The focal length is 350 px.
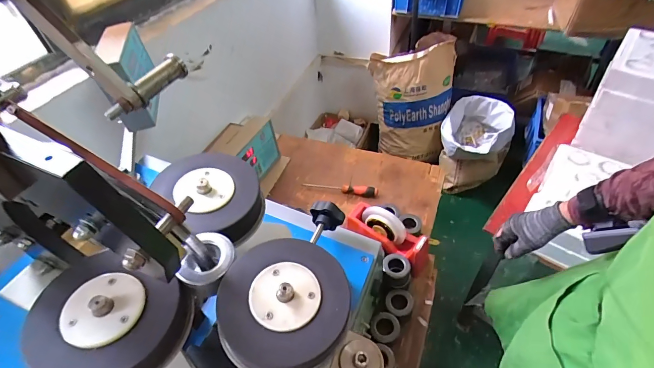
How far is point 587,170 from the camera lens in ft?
2.603

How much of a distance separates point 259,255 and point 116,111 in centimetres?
23.2

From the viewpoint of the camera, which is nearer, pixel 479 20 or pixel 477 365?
pixel 477 365

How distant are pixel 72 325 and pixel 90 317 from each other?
1.5cm

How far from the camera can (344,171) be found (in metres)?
1.116

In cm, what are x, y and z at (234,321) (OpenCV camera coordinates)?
(-8.6, 12.9, 32.6)

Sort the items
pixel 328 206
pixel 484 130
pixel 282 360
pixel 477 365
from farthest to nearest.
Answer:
1. pixel 484 130
2. pixel 477 365
3. pixel 328 206
4. pixel 282 360

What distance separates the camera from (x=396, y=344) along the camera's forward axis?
685 millimetres

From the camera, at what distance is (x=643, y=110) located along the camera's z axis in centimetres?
76.4

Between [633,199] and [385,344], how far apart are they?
1.556ft

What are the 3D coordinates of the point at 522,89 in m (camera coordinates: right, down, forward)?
(1.010, -0.484, 1.750)

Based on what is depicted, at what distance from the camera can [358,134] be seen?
1867 millimetres

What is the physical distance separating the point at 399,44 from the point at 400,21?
0.252 metres

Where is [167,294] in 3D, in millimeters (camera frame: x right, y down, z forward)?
(-158, 109, 348)

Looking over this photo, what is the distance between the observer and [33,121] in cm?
30.2

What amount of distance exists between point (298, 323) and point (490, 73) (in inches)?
99.68

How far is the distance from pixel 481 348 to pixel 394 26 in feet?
4.835

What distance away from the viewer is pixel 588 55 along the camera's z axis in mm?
2069

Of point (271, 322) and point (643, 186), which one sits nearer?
point (271, 322)

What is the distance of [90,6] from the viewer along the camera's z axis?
87.5 cm

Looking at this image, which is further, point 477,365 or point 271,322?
point 477,365

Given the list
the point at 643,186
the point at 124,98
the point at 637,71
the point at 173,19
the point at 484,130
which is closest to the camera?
the point at 124,98

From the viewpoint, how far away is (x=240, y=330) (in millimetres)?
322
